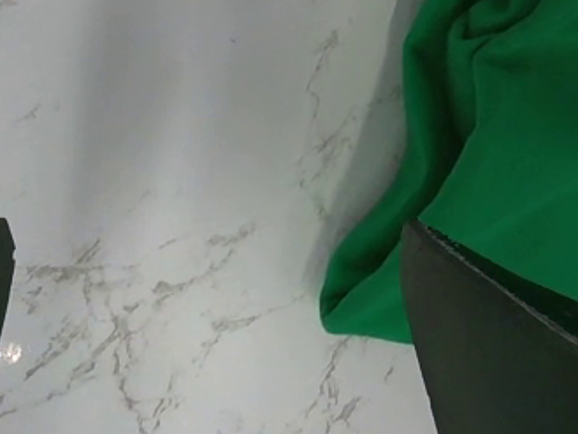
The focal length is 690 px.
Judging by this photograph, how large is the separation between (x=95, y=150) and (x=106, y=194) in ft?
0.05

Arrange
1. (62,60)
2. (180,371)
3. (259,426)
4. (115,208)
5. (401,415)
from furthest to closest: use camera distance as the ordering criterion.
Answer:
1. (401,415)
2. (259,426)
3. (180,371)
4. (115,208)
5. (62,60)

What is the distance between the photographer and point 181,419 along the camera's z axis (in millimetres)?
257

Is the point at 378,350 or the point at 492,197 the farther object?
the point at 378,350

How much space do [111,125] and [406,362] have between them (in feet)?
0.51

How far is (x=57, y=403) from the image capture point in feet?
0.77

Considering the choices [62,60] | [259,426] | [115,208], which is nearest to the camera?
[62,60]

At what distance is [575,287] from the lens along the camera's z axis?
9.63 inches

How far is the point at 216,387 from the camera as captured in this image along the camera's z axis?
25.7 centimetres

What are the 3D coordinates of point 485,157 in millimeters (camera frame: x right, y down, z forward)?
(54, -17, 198)

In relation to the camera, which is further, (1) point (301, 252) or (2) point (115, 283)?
(1) point (301, 252)

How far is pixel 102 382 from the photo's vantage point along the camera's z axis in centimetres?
23.9

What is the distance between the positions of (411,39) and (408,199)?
0.05m

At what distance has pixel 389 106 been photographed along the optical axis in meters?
0.24

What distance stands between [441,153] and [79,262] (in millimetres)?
120

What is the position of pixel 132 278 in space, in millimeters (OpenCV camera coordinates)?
(-53, 20, 229)

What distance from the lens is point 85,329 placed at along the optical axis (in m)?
0.23

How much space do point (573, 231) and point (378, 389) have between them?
102mm

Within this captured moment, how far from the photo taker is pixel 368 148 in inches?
9.60

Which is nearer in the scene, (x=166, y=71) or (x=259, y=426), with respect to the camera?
(x=166, y=71)

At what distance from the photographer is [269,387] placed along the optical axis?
0.27 meters

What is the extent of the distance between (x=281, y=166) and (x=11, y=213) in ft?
0.29

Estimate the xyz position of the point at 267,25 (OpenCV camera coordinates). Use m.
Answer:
(-0.007, -0.061, 0.214)
